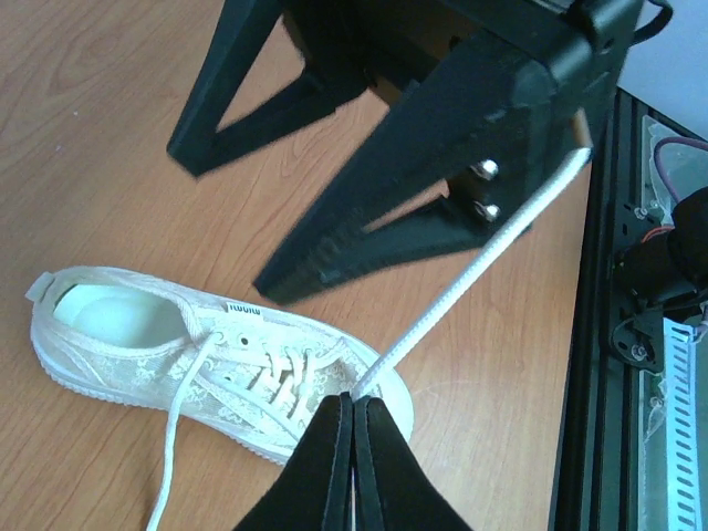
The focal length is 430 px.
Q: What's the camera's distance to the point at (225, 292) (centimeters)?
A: approximately 33.0 cm
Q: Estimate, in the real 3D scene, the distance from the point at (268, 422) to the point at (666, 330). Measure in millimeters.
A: approximately 442 mm
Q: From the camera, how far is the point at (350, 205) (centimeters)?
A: approximately 9.7 cm
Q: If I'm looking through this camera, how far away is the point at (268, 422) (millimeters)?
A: approximately 257 mm
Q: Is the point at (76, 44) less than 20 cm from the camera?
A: no
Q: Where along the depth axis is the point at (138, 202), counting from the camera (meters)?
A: approximately 0.335 m
